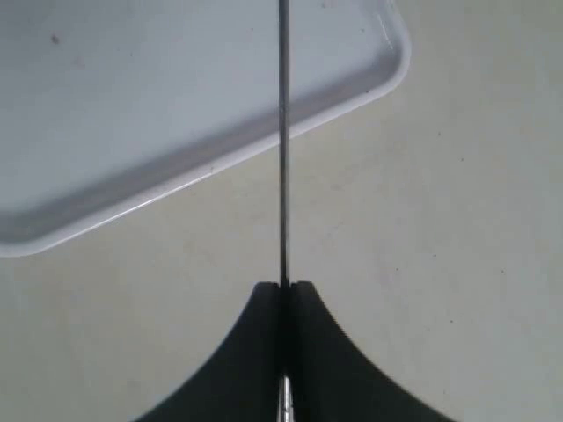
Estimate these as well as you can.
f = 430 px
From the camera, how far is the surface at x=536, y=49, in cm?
~30.7cm
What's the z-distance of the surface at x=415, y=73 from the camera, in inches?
~10.9in
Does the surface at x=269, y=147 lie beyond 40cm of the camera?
no
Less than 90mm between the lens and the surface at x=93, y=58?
no
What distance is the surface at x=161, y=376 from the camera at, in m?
~0.218m
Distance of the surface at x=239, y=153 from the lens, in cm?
~23.1cm
